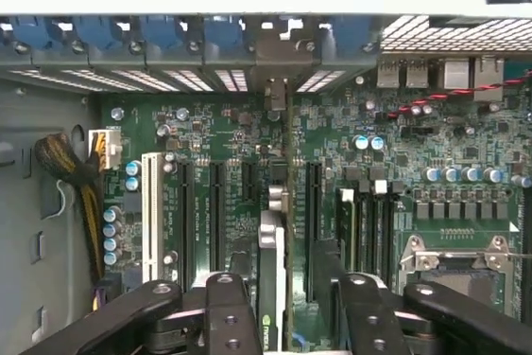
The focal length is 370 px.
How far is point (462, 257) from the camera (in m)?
0.23
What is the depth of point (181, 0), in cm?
8.7
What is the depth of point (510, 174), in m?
0.24
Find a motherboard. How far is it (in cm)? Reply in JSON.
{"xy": [417, 190], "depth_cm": 24.0}
